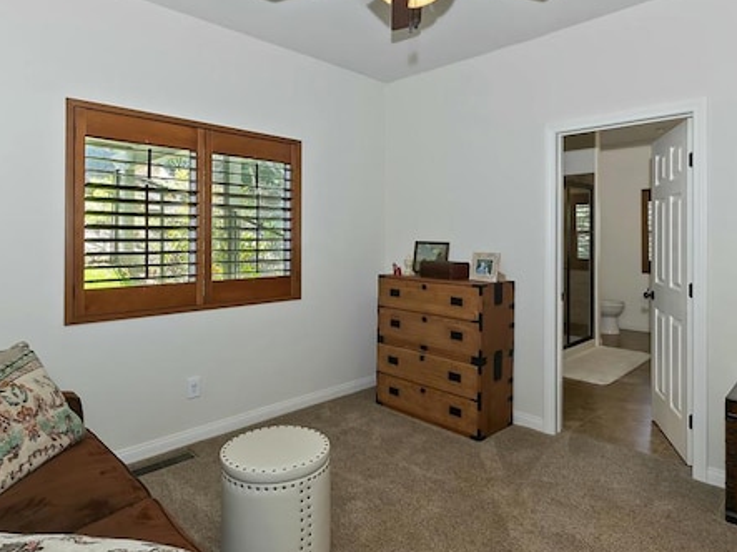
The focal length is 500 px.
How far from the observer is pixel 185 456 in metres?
3.02

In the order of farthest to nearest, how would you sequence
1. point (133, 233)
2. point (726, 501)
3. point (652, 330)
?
1. point (652, 330)
2. point (133, 233)
3. point (726, 501)

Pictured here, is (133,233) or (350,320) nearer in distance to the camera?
(133,233)

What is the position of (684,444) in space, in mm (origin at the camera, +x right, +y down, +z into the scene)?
(1796, 954, 2859)

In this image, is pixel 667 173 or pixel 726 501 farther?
pixel 667 173

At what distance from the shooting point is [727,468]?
7.47ft

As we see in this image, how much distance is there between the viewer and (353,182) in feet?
13.3

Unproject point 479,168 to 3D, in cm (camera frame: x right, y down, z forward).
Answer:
(81, -78, 361)

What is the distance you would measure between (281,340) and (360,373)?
0.86 m

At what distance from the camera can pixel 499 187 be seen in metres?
3.50

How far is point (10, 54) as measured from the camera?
246cm

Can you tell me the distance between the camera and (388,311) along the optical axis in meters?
3.79

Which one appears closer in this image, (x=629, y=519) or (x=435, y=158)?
(x=629, y=519)

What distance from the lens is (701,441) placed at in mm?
2662

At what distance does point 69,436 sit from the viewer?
198cm

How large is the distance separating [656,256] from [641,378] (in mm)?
1641

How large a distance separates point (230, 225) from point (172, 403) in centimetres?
116

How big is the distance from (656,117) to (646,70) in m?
0.28

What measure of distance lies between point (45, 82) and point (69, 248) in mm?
855

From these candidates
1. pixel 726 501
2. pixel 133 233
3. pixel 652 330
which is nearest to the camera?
pixel 726 501

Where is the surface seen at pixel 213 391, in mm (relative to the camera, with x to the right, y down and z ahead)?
(-992, 738, 3305)

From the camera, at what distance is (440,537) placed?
2.21 m

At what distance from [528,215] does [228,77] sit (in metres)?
2.18
